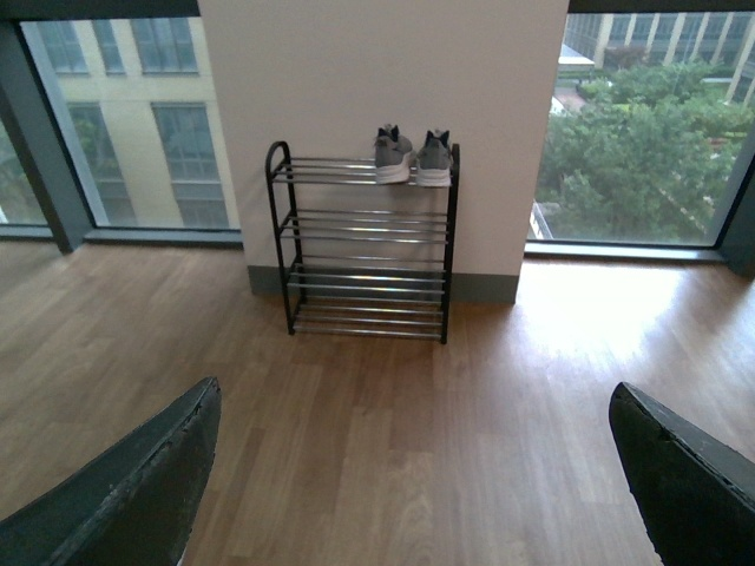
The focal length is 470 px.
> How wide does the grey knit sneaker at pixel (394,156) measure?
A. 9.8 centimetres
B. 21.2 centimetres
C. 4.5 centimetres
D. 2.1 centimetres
A
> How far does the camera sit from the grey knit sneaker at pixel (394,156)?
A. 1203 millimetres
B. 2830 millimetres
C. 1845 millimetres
A
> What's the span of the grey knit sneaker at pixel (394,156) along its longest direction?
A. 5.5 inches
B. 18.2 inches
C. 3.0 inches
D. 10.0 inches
A
